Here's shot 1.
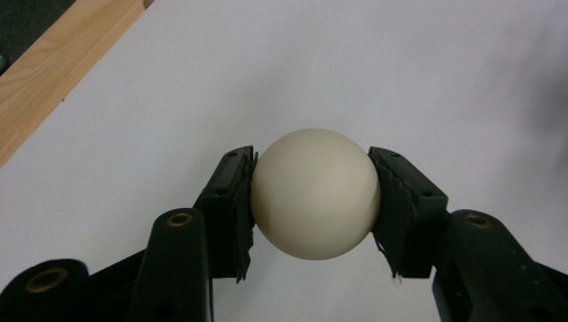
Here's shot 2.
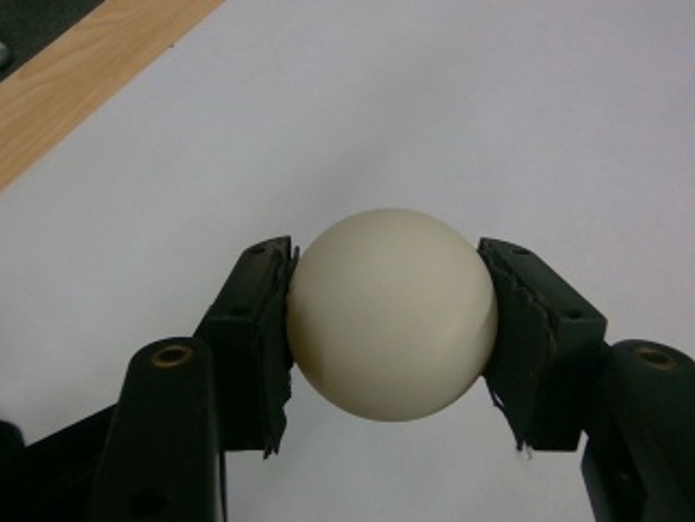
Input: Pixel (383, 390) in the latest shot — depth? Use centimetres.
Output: 8.3
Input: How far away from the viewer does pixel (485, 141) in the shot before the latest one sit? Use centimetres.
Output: 23.8
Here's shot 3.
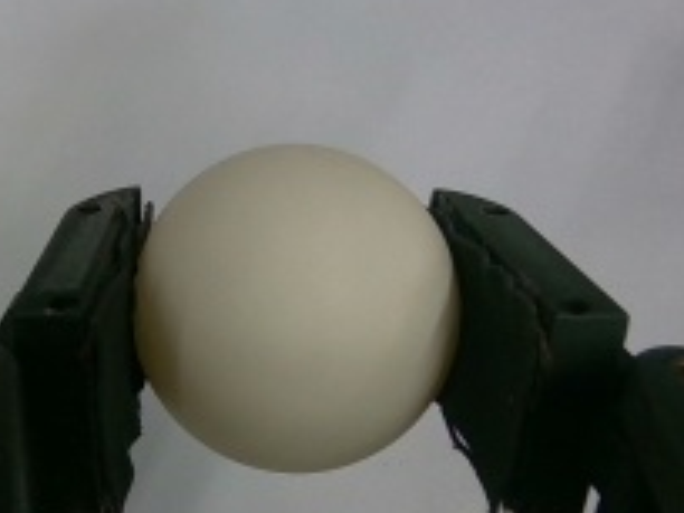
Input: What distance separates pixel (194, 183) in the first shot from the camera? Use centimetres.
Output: 23.7
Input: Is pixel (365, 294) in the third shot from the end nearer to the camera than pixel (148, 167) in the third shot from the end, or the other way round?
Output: pixel (365, 294) in the third shot from the end
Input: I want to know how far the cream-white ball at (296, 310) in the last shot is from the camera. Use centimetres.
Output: 7.7
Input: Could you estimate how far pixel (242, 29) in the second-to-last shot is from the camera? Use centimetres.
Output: 32.1
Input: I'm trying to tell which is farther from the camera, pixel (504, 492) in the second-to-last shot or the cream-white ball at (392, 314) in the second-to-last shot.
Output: pixel (504, 492) in the second-to-last shot
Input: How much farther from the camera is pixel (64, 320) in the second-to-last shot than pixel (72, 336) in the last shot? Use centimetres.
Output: 18.4
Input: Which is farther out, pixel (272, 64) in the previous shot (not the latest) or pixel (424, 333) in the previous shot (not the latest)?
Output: pixel (272, 64) in the previous shot (not the latest)
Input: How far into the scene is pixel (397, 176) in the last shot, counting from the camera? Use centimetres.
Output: 22.4
